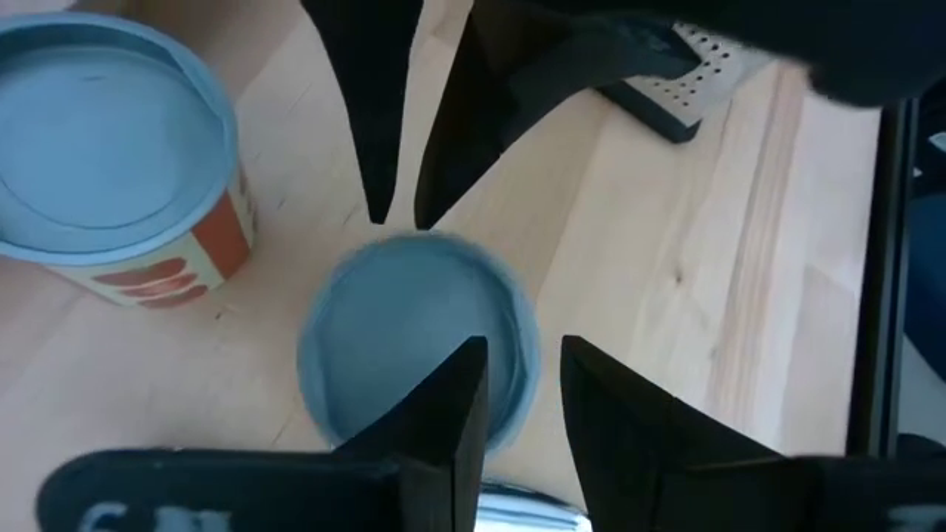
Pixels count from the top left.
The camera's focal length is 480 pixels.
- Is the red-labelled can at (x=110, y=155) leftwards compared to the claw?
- yep
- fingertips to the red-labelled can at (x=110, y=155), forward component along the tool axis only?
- 26 mm
